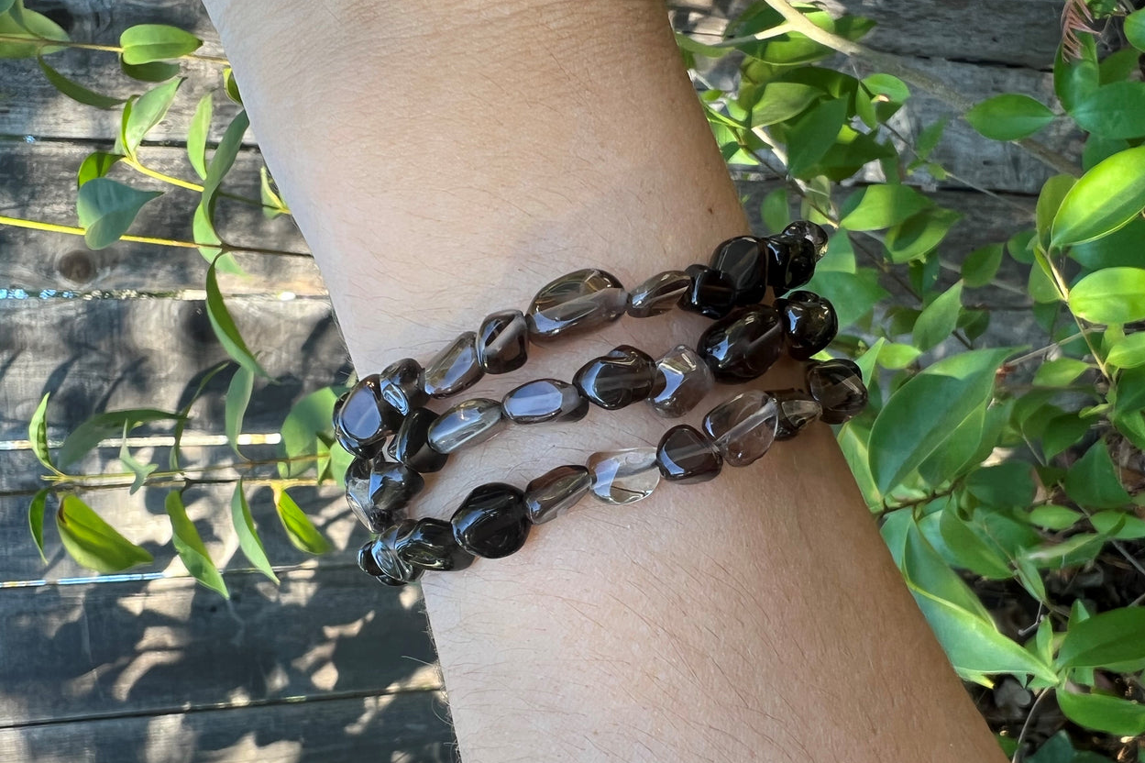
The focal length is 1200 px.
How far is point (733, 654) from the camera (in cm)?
15.3
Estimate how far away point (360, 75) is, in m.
0.170
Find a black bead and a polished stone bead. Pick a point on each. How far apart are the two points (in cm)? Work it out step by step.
Black bead: at (743, 343), depth ≈ 16.9 cm
Polished stone bead: at (575, 305), depth ≈ 16.0 cm
Offset across the image ≈ 2.4 cm
Depth offset = 16.9 − 16.0 = 0.9 cm
Total distance = √(offset across the image² + depth offset²) = √(2.4² + 0.9²) = 2.6 cm
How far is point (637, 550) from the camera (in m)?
0.158
